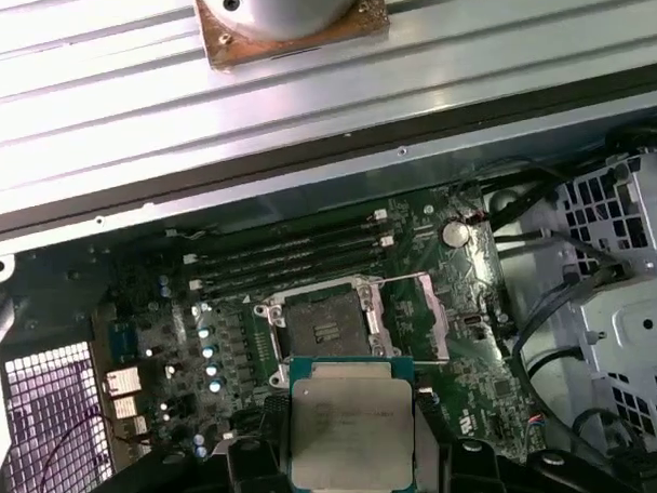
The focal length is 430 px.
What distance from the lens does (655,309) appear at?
0.26 metres

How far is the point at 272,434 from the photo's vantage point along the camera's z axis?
12.3 centimetres

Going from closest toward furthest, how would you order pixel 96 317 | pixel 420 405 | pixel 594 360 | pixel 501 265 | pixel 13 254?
pixel 420 405, pixel 13 254, pixel 594 360, pixel 96 317, pixel 501 265

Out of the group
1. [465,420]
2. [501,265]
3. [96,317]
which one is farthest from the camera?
[501,265]

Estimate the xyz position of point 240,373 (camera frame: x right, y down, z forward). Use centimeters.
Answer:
(-6.7, 9.7, 32.7)

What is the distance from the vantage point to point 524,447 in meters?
0.32

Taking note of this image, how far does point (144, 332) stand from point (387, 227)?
0.20 m

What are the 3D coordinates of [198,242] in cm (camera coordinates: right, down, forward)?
(-10.2, -0.3, 33.5)

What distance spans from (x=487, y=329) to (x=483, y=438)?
83 millimetres

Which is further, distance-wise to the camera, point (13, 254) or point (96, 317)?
point (96, 317)

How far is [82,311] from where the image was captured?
0.932ft

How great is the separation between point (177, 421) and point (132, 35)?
0.28 meters

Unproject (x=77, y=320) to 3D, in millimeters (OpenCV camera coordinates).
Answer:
(-167, 49, 281)

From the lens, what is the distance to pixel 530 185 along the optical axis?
1.123 ft

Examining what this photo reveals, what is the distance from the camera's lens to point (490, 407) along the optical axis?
326 mm

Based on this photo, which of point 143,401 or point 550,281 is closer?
point 143,401

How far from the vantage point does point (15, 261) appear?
207 millimetres

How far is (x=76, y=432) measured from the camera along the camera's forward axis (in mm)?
279

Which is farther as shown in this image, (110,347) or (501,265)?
(501,265)

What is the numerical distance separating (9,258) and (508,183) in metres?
0.33

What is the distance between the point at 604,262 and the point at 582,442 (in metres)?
0.13

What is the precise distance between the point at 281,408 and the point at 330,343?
186mm

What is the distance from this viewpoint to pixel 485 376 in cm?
32.8
